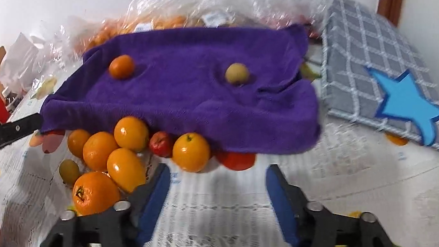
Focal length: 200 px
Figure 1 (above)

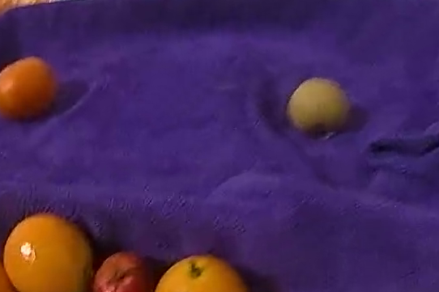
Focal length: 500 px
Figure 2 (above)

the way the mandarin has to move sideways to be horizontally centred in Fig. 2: right.
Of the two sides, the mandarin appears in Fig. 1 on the left.
